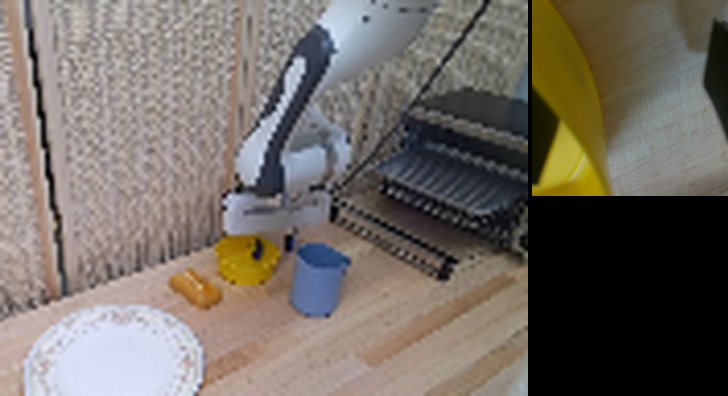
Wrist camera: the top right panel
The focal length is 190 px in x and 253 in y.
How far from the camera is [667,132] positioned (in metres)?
0.096

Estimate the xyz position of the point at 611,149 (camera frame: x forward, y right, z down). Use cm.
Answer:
(9.9, -1.0, 2.0)

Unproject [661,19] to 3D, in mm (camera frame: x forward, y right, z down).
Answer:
(75, 12, -23)

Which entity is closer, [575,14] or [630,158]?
[575,14]

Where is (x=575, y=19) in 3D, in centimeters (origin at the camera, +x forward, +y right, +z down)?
(7.3, -2.1, -2.3)

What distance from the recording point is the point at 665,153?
10.1cm

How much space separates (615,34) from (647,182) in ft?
0.219

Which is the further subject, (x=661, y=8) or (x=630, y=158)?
(x=630, y=158)

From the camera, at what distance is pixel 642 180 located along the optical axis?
108 millimetres

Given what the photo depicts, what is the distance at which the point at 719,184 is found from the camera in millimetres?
111

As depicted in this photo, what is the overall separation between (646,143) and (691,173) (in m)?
0.031

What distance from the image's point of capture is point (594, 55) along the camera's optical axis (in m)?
0.079

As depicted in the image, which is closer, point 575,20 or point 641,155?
point 575,20

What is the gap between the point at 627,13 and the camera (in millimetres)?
73

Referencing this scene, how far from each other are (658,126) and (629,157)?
2.1 centimetres

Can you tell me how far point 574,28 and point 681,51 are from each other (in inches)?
1.74

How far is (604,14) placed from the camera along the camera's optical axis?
0.073 m

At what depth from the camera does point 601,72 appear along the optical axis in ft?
0.270

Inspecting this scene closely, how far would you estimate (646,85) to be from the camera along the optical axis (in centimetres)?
8.5
